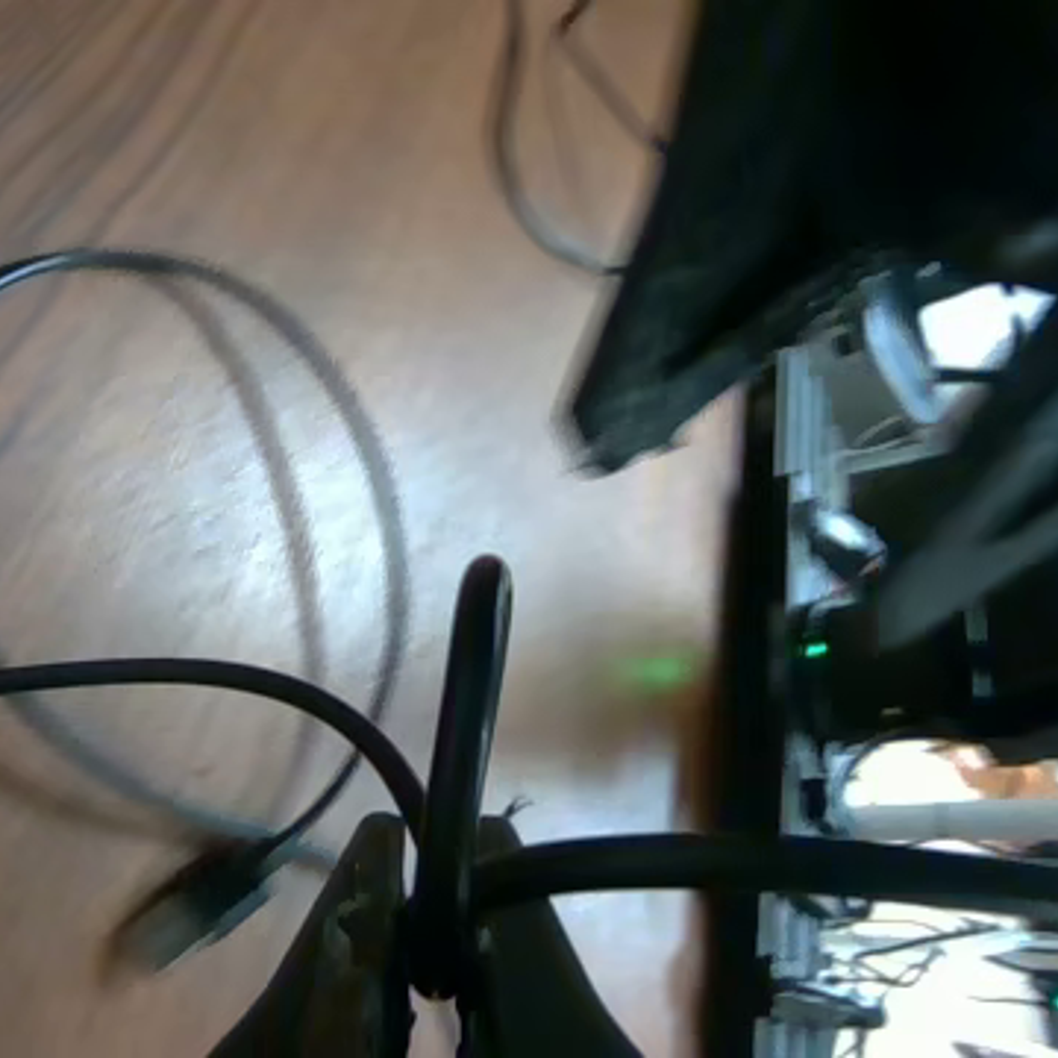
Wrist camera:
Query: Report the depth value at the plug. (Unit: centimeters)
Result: 20.5 cm
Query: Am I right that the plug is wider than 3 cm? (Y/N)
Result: N
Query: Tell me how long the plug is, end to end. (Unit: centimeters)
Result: 4.2 cm
